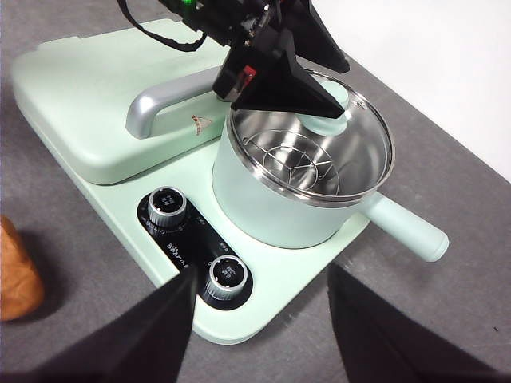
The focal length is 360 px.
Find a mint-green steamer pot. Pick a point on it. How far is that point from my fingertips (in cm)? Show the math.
Where the fingertips would meet: pixel (264, 276), depth ≈ 12.3 cm
Mint-green steamer pot: pixel (297, 195), depth ≈ 28.5 cm
Forward = object depth − fingertip depth = 28.5 − 12.3 = 16.2 cm
Right of the fingertips ≈ 2.7 cm
Down from the fingertips ≈ -2.5 cm
Straight-line distance = √(forward² + right² + down²) = √(16.2² + 2.7² + (-2.5)²) = 16.6 cm
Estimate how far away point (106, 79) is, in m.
0.366
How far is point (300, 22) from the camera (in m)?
0.298
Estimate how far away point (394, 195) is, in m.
0.522
